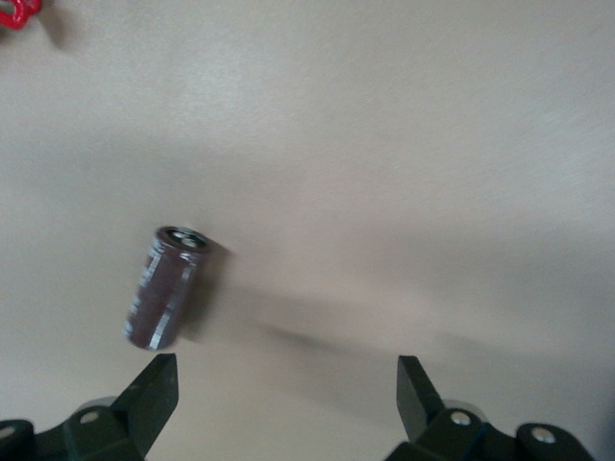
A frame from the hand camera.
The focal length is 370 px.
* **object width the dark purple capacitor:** 24 millimetres.
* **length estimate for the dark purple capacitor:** 65 millimetres.
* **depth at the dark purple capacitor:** 186 millimetres.
